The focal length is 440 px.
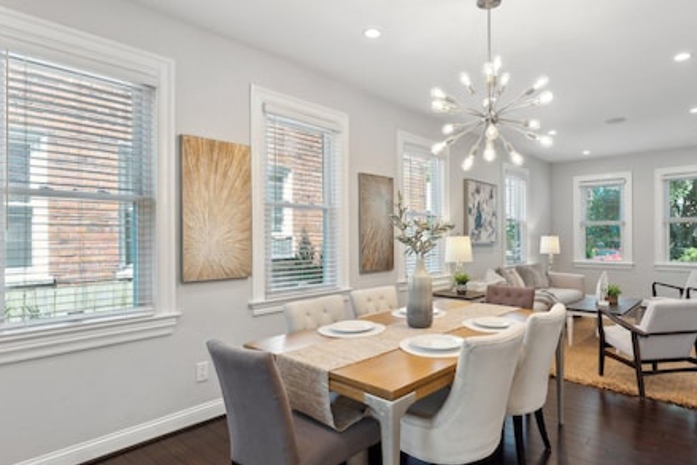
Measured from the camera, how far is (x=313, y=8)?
9.53ft

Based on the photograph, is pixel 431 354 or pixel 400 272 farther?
pixel 400 272

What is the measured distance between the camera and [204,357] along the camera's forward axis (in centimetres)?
322

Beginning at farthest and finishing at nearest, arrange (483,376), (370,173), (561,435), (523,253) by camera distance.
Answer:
(523,253) > (370,173) > (561,435) > (483,376)

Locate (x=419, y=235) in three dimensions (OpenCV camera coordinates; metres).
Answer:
(0.44, 0.02, 2.57)

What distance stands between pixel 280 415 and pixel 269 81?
2751 mm

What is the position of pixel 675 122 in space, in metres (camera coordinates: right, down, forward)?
(4.28, -1.43, 5.22)

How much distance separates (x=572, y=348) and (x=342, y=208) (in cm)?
308

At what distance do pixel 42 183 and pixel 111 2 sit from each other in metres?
1.18

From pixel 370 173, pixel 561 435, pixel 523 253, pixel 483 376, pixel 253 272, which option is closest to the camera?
pixel 483 376

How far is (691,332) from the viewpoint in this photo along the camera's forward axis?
3.09m

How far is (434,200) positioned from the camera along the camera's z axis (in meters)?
5.28

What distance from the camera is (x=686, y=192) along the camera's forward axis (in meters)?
6.64

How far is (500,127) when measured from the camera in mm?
5444

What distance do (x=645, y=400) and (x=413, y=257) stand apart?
8.65ft

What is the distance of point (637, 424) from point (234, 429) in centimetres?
265

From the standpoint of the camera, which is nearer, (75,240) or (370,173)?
(75,240)

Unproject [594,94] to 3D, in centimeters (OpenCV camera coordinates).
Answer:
(260, -145, 431)

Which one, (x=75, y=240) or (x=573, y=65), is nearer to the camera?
(x=75, y=240)

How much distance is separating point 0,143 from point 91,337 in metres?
1.14

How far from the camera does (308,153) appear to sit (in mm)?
3972

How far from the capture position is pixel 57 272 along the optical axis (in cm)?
272

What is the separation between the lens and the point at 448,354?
2031mm
